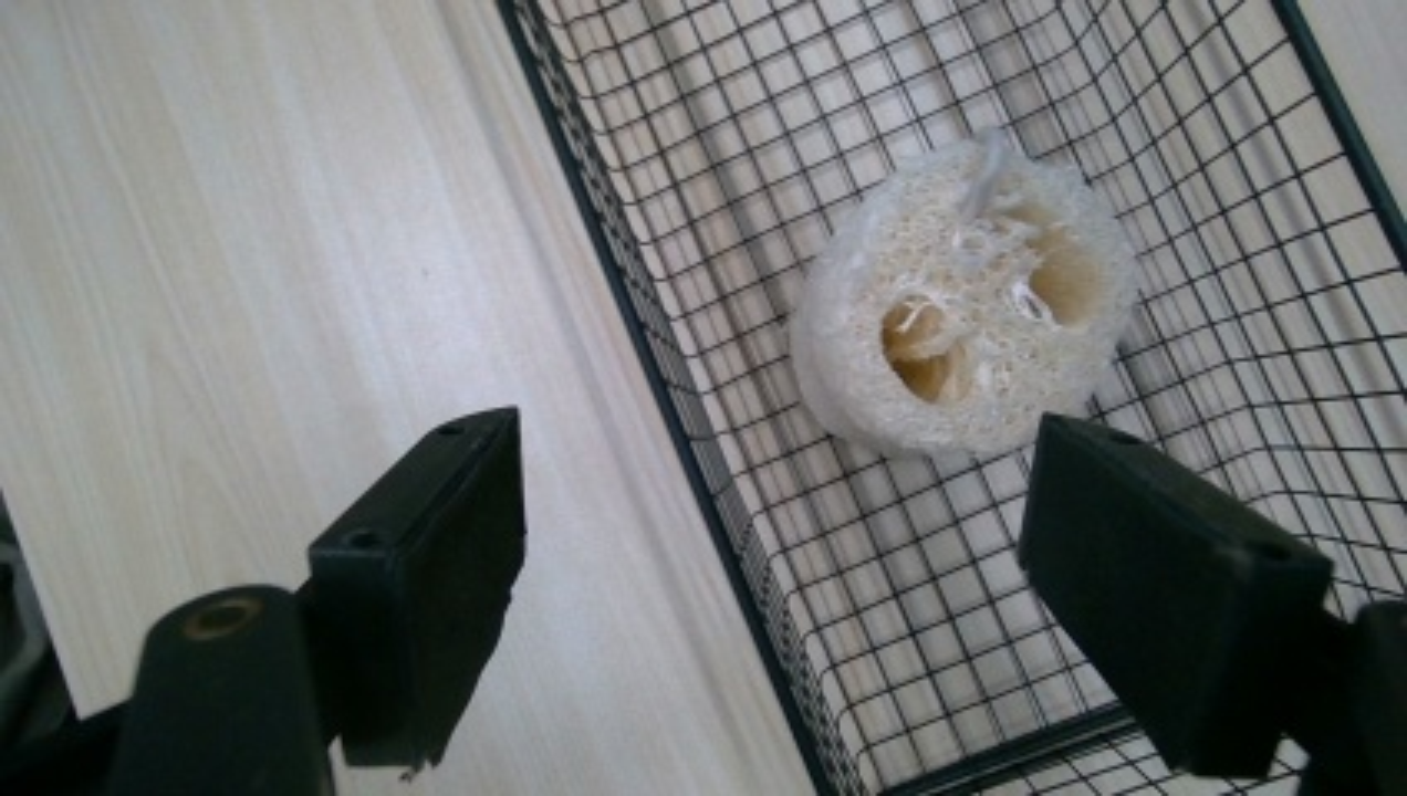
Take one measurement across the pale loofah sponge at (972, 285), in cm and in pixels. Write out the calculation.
Actual size ≈ 6.2 cm
Edge pixels: (898, 454), (1028, 159)
Apparent size = √((1028 − 898)² + (454 − 159)²) = 322 px
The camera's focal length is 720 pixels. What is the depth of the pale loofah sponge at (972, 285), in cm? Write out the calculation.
Distance = focal length × actual size / apparent size = 720 × 6.2 / 322 = 13.9 cm
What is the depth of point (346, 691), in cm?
6.7
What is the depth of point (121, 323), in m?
0.251
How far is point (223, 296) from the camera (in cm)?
24.7
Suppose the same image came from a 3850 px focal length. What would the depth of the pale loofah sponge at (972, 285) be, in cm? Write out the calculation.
Distance = focal length × actual size / apparent size = 3850 × 6.2 / 322 = 74.1 cm
